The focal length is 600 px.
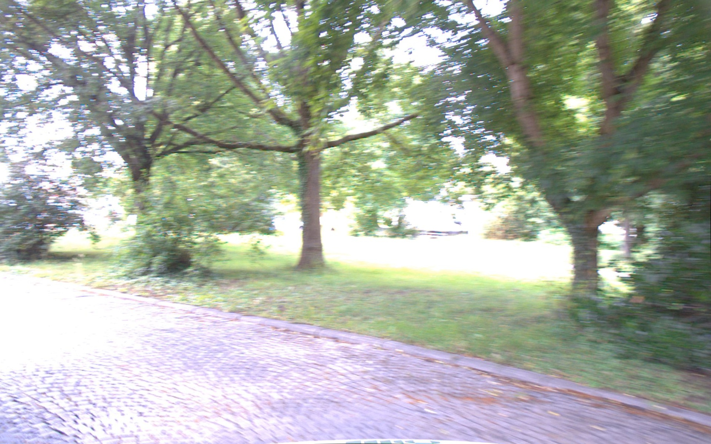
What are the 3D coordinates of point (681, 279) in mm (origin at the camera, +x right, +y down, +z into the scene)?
(3177, 579, 5926)

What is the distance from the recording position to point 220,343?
7.04m

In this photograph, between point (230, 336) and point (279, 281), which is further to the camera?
point (279, 281)

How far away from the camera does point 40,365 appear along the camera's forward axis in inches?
236

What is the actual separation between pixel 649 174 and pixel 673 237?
0.86 metres

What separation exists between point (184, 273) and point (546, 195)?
7970mm

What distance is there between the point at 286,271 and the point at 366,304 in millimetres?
5539

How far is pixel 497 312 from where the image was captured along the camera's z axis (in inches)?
357

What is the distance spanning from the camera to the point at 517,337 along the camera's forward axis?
22.0 feet

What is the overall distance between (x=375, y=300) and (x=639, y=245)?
4.72 meters

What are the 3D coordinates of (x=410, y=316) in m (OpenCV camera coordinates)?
(0.69, 1.32, 8.41)

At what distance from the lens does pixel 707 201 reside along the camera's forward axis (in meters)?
5.88

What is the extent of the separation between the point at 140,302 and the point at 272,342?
158 inches

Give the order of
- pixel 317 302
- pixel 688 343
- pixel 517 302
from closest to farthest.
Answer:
1. pixel 688 343
2. pixel 317 302
3. pixel 517 302

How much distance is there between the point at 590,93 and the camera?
964 centimetres

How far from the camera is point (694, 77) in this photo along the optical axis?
5518 millimetres

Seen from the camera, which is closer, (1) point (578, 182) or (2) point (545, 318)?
(1) point (578, 182)

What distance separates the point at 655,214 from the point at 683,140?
1064 millimetres

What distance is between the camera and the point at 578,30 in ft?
14.0

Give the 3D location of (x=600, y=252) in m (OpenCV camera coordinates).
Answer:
(3.10, 0.42, 7.77)

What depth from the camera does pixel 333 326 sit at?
7752mm

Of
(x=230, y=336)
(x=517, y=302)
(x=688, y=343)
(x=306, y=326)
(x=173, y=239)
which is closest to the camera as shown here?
(x=688, y=343)
